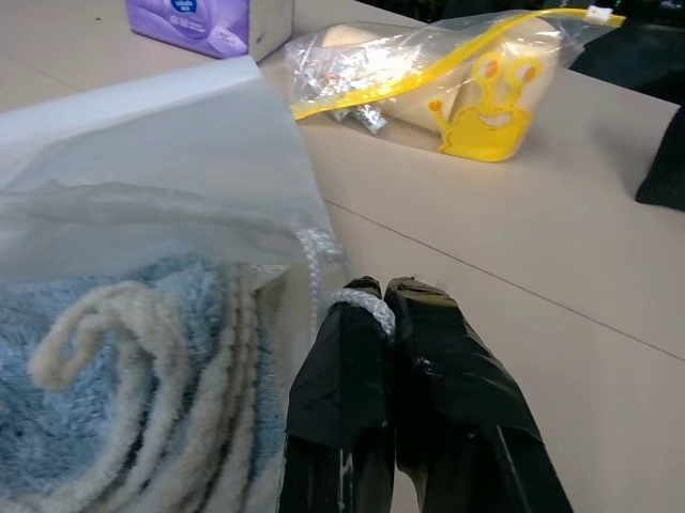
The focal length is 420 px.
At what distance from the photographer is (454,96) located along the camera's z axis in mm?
281

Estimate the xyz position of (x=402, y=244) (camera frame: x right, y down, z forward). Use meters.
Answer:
(0.037, -0.008, 0.238)

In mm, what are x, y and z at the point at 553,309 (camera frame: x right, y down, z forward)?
(113, 27, 219)

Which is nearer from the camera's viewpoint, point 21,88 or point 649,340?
point 649,340

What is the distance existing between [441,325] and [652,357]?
19.8 centimetres

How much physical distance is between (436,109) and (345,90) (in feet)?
0.211

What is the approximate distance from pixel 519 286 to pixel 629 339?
5.8 cm

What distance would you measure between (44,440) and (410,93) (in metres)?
0.272

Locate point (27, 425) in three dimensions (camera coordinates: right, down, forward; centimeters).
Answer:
(-8.1, 4.4, 10.8)

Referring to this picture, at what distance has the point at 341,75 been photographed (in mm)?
292

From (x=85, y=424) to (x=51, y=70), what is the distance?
31.5 centimetres

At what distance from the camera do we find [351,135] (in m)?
0.315

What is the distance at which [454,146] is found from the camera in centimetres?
30.5

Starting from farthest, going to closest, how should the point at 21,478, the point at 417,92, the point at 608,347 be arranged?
the point at 417,92 > the point at 608,347 > the point at 21,478

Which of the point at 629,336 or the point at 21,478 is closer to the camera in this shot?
the point at 21,478

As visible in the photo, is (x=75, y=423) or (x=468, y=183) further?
(x=468, y=183)

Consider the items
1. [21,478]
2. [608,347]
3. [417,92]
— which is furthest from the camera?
[417,92]

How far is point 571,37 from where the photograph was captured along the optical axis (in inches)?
9.58

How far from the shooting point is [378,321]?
7.2cm

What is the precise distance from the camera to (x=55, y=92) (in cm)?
29.0

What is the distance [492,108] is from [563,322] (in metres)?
0.148

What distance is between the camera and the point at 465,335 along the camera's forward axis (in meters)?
0.068

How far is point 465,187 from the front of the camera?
288 mm
